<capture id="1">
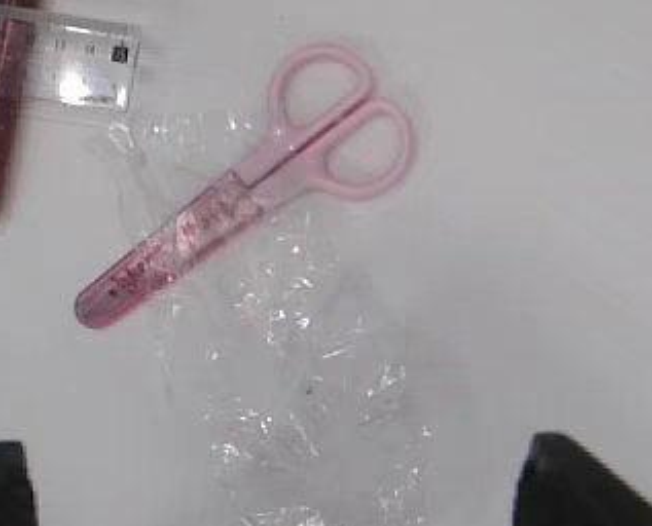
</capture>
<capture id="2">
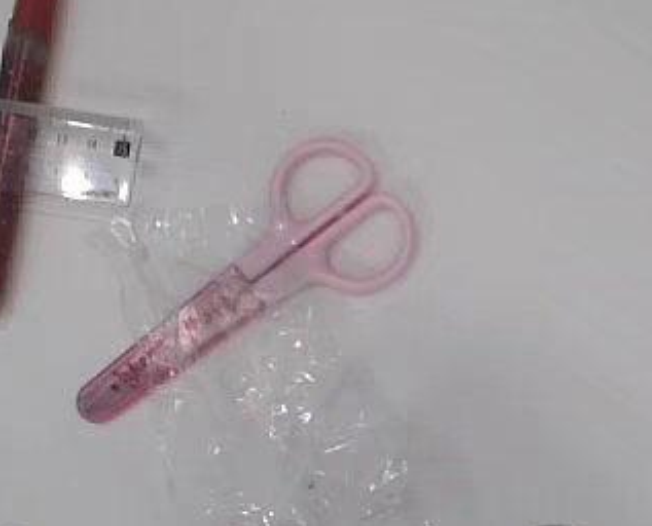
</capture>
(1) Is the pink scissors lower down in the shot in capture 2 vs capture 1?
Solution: Yes.
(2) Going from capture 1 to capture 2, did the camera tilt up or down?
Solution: Up.
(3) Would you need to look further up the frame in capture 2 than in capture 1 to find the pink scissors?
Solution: No.
